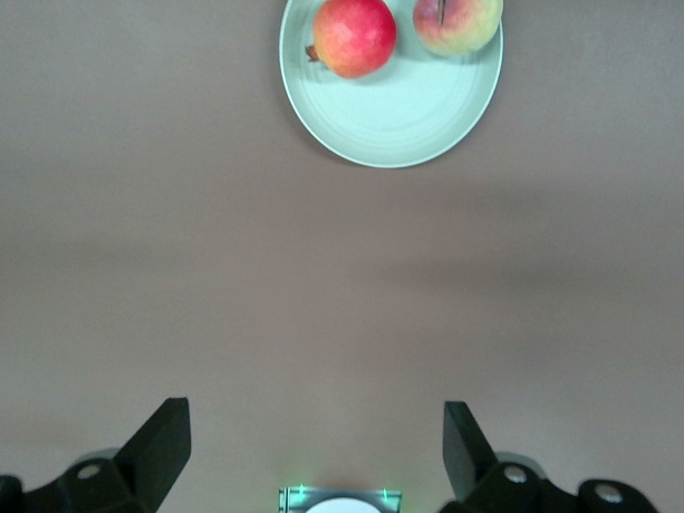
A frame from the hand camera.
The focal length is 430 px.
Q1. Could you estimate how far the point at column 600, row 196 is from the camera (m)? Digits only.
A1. 0.499

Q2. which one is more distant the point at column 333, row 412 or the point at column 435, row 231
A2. point at column 333, row 412

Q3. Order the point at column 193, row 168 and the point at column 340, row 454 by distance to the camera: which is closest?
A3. point at column 193, row 168

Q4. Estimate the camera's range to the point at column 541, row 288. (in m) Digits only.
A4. 0.538

